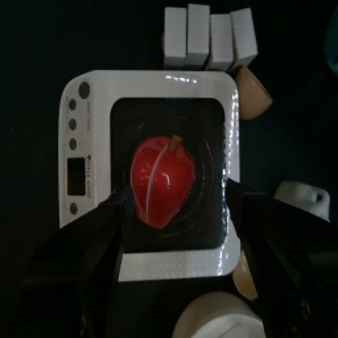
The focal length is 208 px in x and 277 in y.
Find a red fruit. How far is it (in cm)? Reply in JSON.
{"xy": [161, 178], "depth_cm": 16.7}
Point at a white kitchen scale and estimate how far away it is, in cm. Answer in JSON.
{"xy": [92, 159], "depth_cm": 19.2}
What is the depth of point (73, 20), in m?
0.229
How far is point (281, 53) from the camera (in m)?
0.254
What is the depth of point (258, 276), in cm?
10.8
